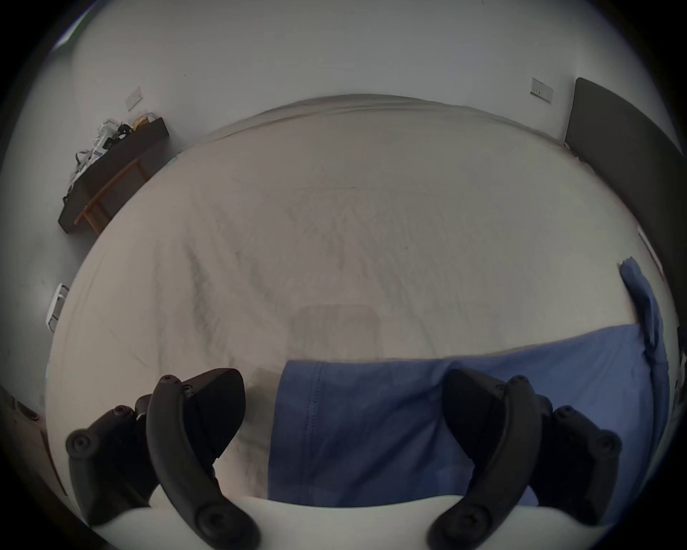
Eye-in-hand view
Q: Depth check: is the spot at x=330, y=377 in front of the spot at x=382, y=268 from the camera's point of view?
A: Yes.
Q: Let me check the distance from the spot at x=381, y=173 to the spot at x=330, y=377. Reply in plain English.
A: A string stretched from the spot at x=381, y=173 to the spot at x=330, y=377 would measure 0.208m.
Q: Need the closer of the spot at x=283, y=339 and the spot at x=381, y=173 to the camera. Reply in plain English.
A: When the spot at x=283, y=339 and the spot at x=381, y=173 are compared by distance to the camera, the closer is the spot at x=283, y=339.
